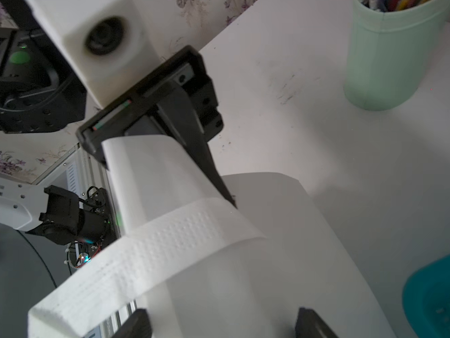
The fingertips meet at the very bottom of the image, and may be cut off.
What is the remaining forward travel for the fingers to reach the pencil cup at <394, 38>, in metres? about 0.248 metres
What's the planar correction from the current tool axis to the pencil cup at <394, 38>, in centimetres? 19.9 centimetres right and 11.8 centimetres up
